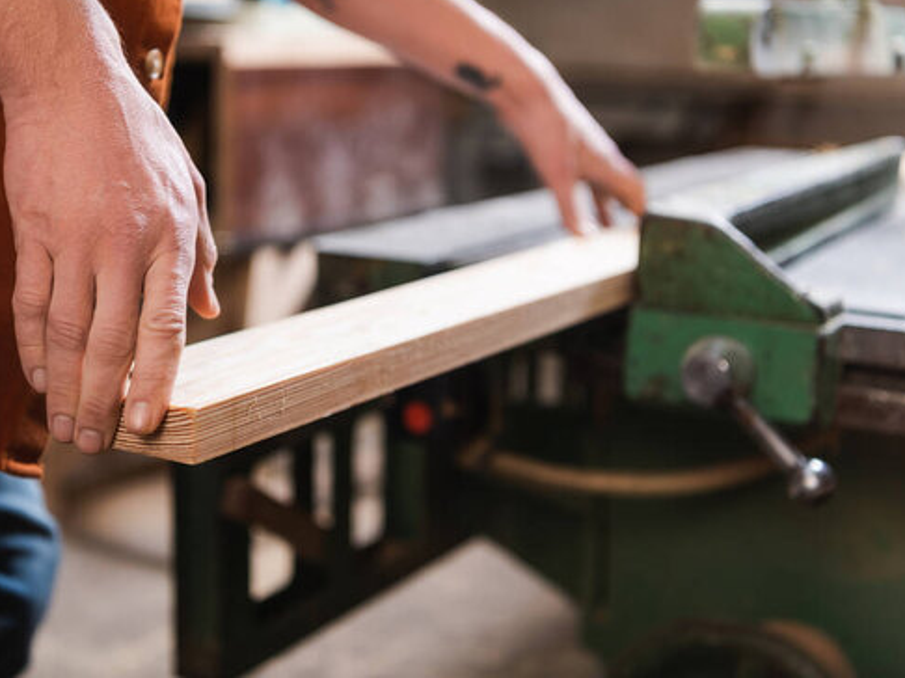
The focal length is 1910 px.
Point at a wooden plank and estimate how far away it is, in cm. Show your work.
Pixel: (382, 345)
Opposite edges: (114, 446), (635, 256)
Size in pixels = sqrt((635 - 114)^2 + (446 - 256)^2) = 555 px
Actual size ≈ 33.8 cm
Depth = focal length * actual size / size in pixels = 1910 * 33.8 / 555 = 116.3 cm
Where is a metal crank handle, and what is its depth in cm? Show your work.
Pixel: (730, 392)
Opposite edges: (693, 345), (823, 500)
Size in pixels = sqrt((823 - 693)^2 + (500 - 345)^2) = 202 px
Actual size ≈ 14.5 cm
Depth = focal length * actual size / size in pixels = 1910 * 14.5 / 202 = 137.1 cm
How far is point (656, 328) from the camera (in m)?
1.418
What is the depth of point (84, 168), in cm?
98.5
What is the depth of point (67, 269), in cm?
98.6
